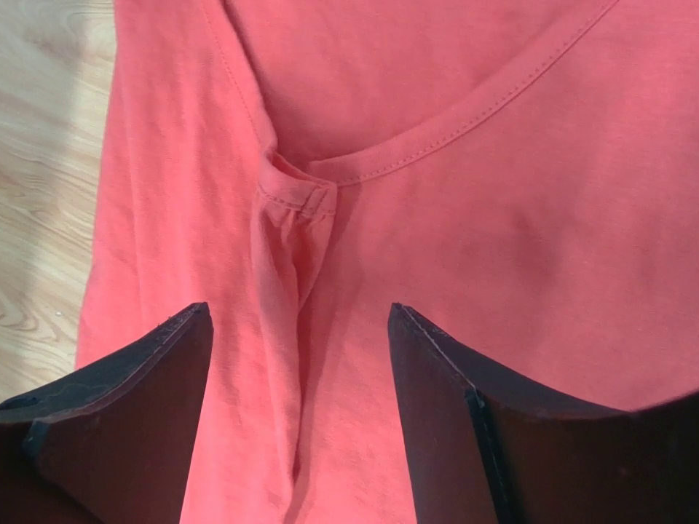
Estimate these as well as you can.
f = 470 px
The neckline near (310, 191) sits 7.2 inches from the camera.
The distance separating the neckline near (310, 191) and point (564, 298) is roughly 3.8 inches.
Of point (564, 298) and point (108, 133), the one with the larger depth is point (108, 133).
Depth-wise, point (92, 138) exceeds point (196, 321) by 3.8 inches.
